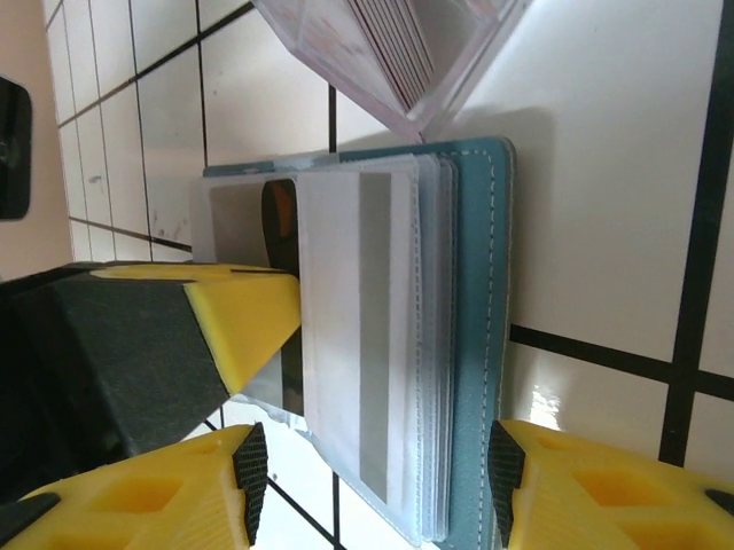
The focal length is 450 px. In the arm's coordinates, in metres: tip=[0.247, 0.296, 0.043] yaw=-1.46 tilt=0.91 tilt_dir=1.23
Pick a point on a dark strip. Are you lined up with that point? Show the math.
Dark strip: at (719, 117)
Where the gripper would land if lowered vertically: (433, 422)
Gap right in the image ~ 0.047 m
Gap up in the image ~ 0.060 m
Image right, in the arm's axes = (cos(yaw), sin(yaw)) = (cos(-1.46), sin(-1.46)) = (0.111, -0.994)
Image up, in the arm's axes = (-sin(yaw), cos(yaw)) = (0.994, 0.111)
Move = gap right * image right + gap up * image up = 0.047 * (0.111, -0.994) + 0.060 * (0.994, 0.111) = (0.065, -0.040) m
New position = tip + move = (0.247, 0.296) + (0.065, -0.040) = (0.312, 0.256) m
Distance to move = sqrt(0.065**2 + (-0.040)**2) = 0.076 m
Lined up (within 0.02 m)? 0.076 >= 0.02, so no
